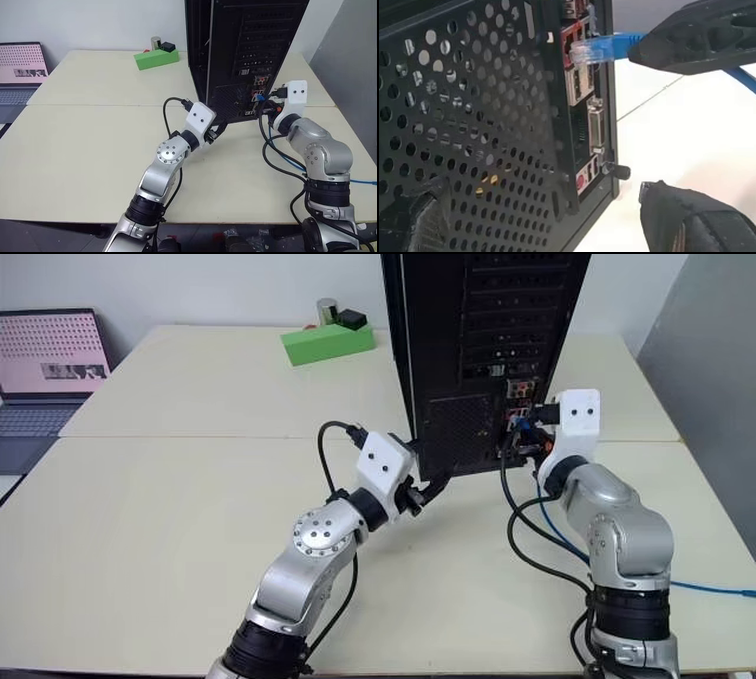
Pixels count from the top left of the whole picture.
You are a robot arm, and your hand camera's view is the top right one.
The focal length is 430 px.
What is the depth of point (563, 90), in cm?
21.7
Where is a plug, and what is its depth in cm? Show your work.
Location: (598, 49)
Edges: (570, 53), (631, 45)
Size in the image = √((631 - 570)² + (53 - 45)²) = 62 px
Real size ≈ 3.1 cm
Distance from the camera = focal length × real size / size in the image = 430 × 3.1 / 62 = 21.5 cm
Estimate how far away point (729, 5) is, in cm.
15.9
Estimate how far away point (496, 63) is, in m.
0.175
